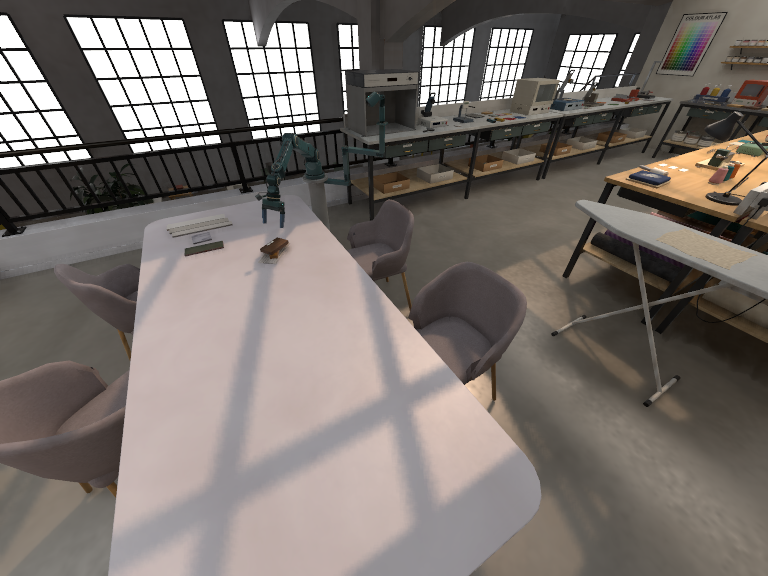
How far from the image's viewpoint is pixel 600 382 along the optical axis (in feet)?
6.166

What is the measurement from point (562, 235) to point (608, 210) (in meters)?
1.666

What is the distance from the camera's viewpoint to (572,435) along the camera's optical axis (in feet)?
5.332

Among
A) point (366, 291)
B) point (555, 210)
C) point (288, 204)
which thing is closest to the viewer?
point (366, 291)

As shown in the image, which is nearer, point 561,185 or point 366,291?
point 366,291

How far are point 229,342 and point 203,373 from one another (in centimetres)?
14.7

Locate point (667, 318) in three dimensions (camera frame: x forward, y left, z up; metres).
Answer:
(2.125, -2.020, -0.217)

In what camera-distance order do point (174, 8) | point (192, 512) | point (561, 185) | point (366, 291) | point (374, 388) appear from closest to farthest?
point (192, 512) → point (374, 388) → point (366, 291) → point (561, 185) → point (174, 8)

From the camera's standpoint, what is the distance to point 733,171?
208.5 cm

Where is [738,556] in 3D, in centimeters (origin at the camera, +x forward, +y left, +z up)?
(124.3, -147.8, -111.9)

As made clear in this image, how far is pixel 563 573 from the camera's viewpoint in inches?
47.33

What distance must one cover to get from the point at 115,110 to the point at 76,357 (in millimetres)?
11958

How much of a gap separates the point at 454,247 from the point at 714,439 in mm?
2214

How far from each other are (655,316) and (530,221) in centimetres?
164.6

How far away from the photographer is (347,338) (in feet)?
3.899

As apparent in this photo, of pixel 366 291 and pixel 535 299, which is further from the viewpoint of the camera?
pixel 535 299

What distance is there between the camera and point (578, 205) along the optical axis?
1857 mm

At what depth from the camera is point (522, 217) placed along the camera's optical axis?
365.4cm

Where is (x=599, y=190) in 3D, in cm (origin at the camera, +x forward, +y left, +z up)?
(432.9, -312.8, 141.5)

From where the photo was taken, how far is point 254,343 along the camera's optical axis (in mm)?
1168

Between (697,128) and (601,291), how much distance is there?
18.357ft

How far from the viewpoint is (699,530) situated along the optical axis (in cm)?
130.9
